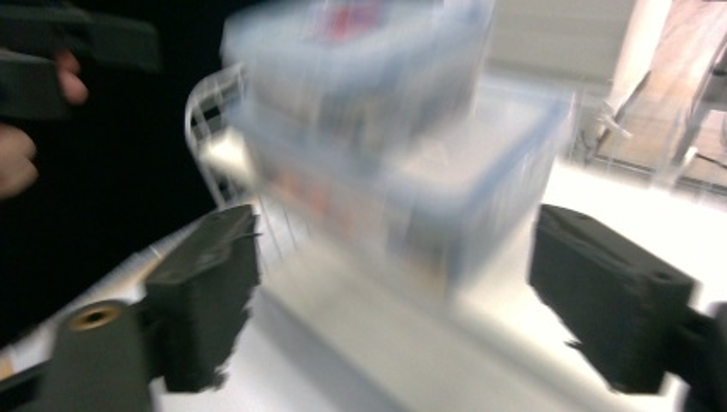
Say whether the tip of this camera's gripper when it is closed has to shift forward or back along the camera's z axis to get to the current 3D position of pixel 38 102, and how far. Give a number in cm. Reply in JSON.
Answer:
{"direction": "forward", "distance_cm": 3.6}

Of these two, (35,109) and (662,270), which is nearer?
(662,270)

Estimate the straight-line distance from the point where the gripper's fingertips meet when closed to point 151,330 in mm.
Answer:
67

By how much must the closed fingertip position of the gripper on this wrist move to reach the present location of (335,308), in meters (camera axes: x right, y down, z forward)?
(-0.041, 0.112, 0.318)

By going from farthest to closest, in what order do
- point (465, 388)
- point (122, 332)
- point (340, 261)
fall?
point (340, 261), point (465, 388), point (122, 332)

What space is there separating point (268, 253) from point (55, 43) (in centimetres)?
36.7

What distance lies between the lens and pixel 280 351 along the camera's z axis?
41.6cm

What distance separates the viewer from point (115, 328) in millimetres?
63

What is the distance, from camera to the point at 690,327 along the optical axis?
0.208ft

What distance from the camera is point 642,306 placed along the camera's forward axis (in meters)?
0.062

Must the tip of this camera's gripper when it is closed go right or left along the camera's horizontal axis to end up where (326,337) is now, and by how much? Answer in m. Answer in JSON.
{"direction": "left", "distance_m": 0.048}

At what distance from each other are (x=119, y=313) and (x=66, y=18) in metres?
0.213

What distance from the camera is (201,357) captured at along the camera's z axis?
0.240 feet

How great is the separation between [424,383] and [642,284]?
32.7 centimetres

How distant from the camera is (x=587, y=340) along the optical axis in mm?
76

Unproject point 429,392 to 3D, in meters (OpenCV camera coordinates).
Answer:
(0.062, 0.173, 0.343)

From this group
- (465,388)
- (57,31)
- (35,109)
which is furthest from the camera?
(465,388)

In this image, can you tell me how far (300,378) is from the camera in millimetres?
389

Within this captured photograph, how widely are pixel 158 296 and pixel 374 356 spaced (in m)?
0.343

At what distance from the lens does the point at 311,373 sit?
391mm

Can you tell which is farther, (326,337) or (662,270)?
(326,337)

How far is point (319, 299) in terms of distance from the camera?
0.443 metres

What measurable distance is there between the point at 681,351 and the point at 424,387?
319 millimetres

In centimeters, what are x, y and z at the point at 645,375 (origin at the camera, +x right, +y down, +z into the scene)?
(5.2, 3.1, 6.8)

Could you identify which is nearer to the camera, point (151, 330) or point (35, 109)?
point (151, 330)

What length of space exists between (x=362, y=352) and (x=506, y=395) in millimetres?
140

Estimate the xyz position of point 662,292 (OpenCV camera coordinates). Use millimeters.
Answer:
(50, 15, 62)
